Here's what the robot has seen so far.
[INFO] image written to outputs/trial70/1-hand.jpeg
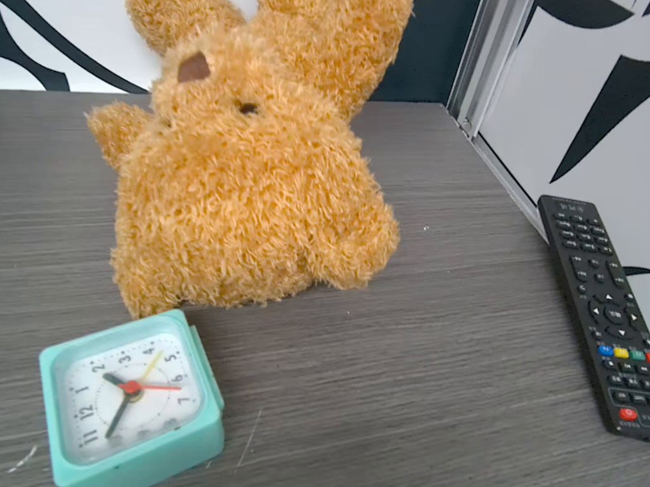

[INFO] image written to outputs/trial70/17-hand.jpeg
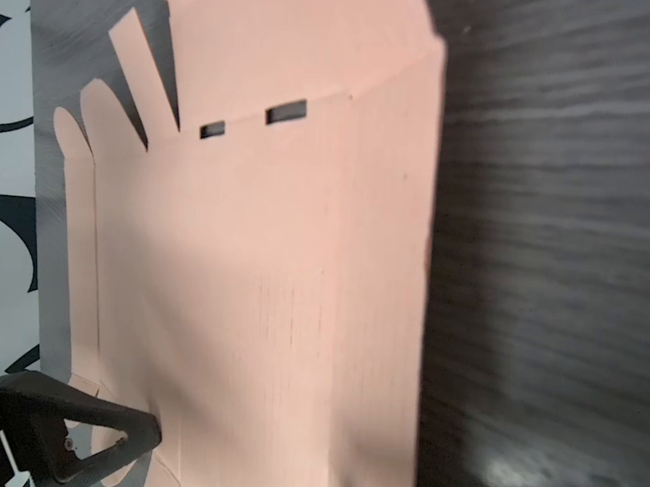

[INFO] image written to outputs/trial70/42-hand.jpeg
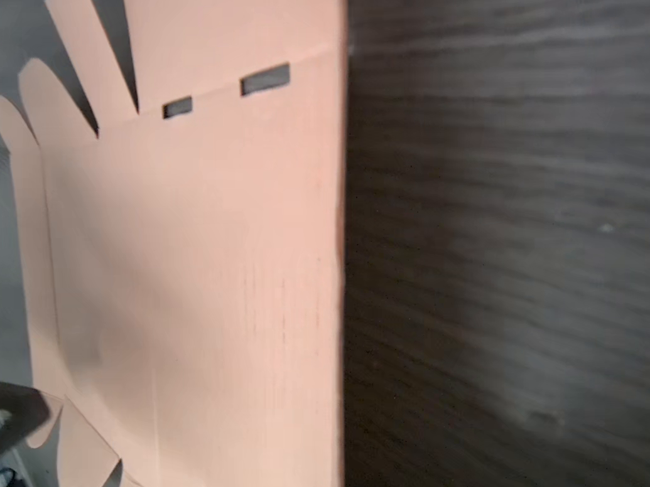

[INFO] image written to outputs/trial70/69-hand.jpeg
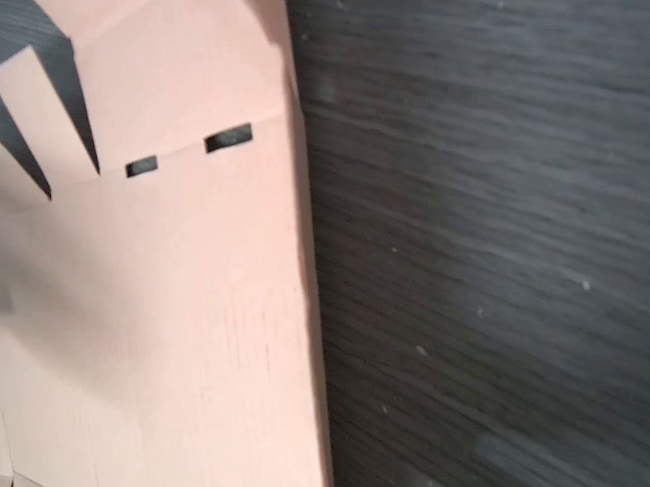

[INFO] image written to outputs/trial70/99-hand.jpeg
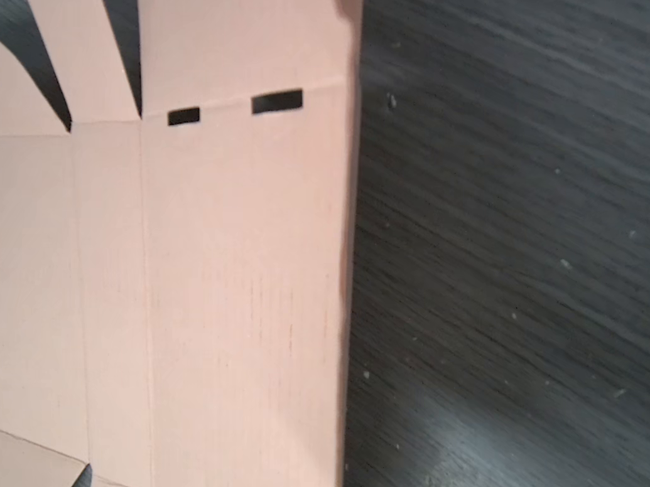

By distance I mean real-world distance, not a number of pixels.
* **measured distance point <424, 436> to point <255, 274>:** 7.4cm
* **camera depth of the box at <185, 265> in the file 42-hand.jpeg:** 13.2cm
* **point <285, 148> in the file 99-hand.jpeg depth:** 11.5cm
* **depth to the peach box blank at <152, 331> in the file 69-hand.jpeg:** 14.0cm
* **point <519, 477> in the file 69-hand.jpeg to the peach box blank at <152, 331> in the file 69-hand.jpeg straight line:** 11.6cm
